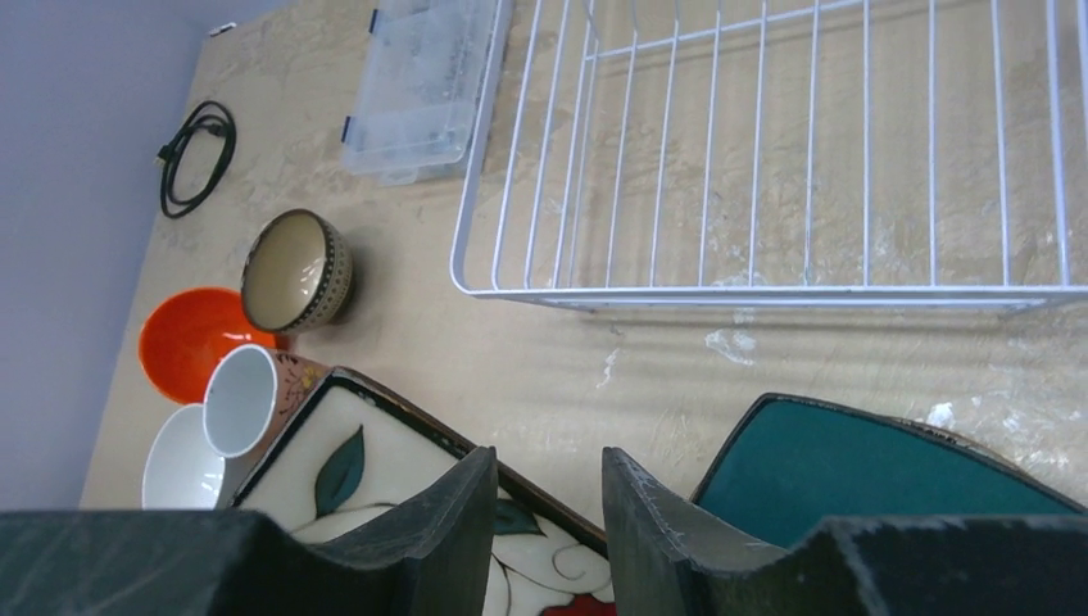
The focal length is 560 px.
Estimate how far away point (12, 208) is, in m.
0.63
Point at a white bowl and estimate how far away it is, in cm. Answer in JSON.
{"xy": [182, 469], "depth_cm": 50.0}
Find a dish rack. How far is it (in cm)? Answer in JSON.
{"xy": [802, 153], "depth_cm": 35.2}
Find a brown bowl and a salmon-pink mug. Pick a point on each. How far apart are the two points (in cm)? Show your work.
Brown bowl: pixel (300, 268), depth ≈ 47.2 cm
Salmon-pink mug: pixel (262, 381), depth ≈ 41.8 cm
Difference across the image ≈ 9.0 cm
Depth difference = 47.2 − 41.8 = 5.4 cm
Distance = √(difference across the image² + depth difference²) = √(9.0² + 5.4²) = 10.5 cm
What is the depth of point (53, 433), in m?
0.66
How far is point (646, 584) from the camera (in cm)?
9.1
